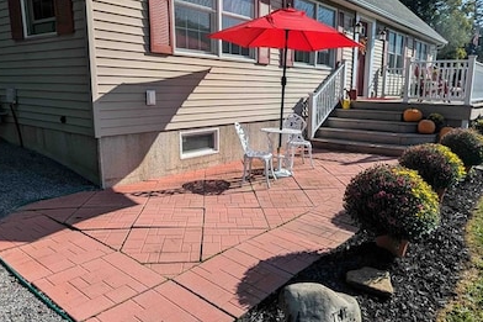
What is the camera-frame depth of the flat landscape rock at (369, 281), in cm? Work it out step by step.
Edge pixels: (345, 277), (394, 289)
Actual span parallel to the image plane ≈ 37.3 cm
Span in the image = √((394 - 345)² + (289 - 277)²) = 50 px
Focal length ≈ 370 px
Depth = focal length × actual span / span in the image = 370 × 37.3 / 50 = 276.0 cm
